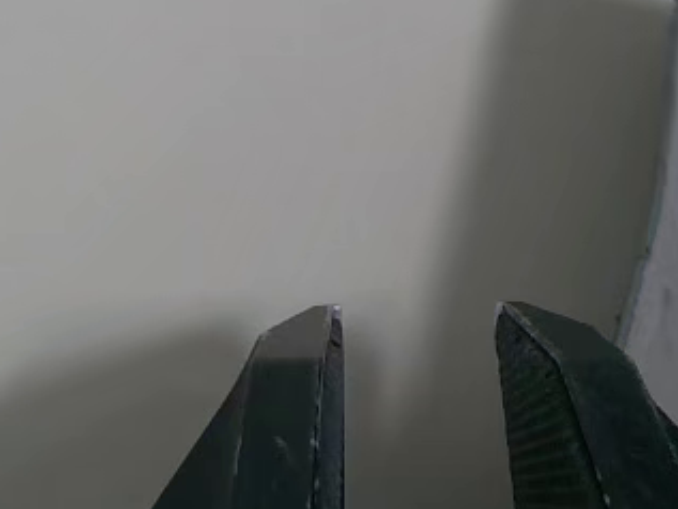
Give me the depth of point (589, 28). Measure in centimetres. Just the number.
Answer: 14.3
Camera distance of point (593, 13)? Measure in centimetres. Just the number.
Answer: 14.4
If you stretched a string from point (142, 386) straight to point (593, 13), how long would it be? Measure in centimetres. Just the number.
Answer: 9.7
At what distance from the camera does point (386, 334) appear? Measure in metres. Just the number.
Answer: 0.113
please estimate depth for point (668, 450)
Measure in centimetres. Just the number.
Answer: 6.8
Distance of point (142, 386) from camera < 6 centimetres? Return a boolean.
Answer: False
